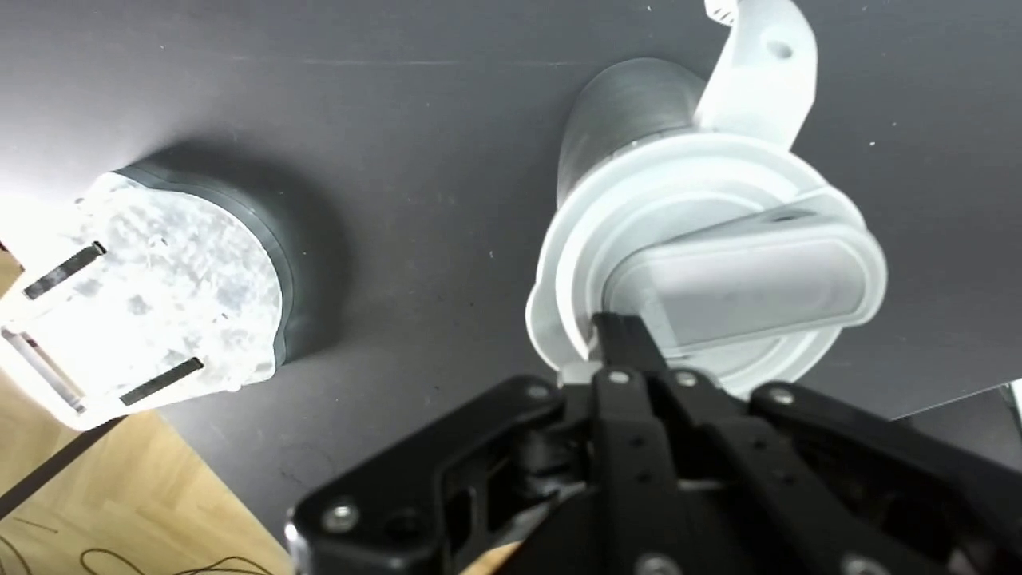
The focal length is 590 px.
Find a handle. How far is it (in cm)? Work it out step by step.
Pixel: (762, 80)
Edge pixels: (720, 55), (815, 89)
Size in the image = sqrt((815 - 720)^2 + (89 - 55)^2) = 101 px
True size ≈ 2.8 cm
Depth = focal length * true size / size in the image = 590 * 2.8 / 101 = 16.4 cm
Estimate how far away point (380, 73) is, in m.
0.379
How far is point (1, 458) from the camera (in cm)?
164.5
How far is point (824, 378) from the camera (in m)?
0.436
